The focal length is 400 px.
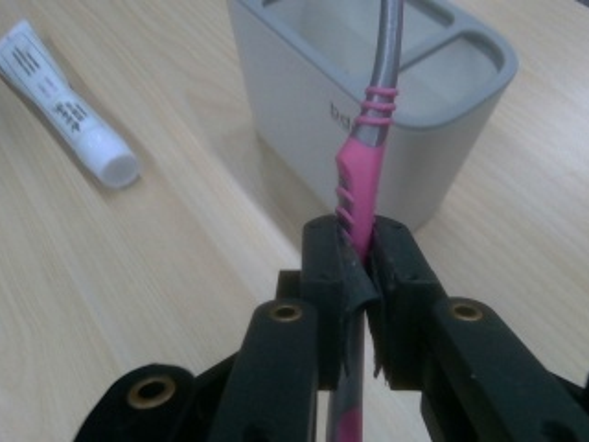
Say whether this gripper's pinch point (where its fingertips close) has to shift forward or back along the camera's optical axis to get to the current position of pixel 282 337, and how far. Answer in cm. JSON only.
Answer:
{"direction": "back", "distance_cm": 4.8}

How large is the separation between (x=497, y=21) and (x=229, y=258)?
0.324 metres

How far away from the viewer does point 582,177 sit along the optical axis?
274 millimetres

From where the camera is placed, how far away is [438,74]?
0.203m

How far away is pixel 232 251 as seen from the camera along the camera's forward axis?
256 mm

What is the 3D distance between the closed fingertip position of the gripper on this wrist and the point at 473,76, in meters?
0.130

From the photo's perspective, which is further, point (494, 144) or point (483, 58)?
point (494, 144)

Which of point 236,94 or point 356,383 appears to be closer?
point 356,383

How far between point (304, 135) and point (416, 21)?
84mm

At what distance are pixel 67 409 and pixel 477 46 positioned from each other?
0.277 m

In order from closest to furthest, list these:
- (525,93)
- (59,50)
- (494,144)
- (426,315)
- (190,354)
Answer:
(426,315), (190,354), (494,144), (525,93), (59,50)

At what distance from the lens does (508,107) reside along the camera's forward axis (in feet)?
1.008

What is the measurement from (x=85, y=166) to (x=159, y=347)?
5.70 inches

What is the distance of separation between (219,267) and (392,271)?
186 mm

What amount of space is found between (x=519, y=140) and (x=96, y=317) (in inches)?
12.30

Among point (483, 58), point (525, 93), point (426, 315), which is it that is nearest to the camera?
point (426, 315)

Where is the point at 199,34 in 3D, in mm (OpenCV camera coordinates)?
(-83, -164, 355)

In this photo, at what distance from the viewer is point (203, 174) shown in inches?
11.19

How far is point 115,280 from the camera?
24.9 centimetres

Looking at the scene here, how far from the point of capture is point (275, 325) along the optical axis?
0.217 ft

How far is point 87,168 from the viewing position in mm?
290

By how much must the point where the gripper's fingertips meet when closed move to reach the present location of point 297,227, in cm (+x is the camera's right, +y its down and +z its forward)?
(-1.2, -0.2, 15.0)

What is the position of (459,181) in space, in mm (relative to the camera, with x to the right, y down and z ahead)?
(116, -28, 276)

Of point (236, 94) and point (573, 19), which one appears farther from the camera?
point (573, 19)

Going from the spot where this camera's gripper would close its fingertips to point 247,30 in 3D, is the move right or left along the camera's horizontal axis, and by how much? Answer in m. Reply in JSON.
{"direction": "left", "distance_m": 0.038}

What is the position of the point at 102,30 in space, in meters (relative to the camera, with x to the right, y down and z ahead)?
(-0.170, -0.169, 0.360)

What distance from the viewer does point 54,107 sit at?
0.283m
